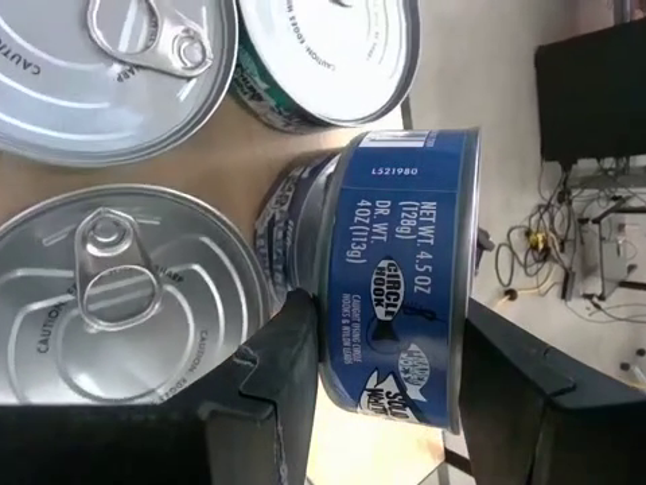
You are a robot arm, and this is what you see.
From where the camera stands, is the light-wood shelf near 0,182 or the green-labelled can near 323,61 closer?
That's the light-wood shelf.
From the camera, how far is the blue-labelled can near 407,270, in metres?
Looks like 0.092 m.
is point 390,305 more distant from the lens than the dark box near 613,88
No.
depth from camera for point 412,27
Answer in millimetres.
Close to 182 mm.
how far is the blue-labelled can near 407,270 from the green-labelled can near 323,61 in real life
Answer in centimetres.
Close to 9.7 cm.
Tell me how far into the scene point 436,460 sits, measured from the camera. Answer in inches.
Roughly 10.4 in from the viewpoint.
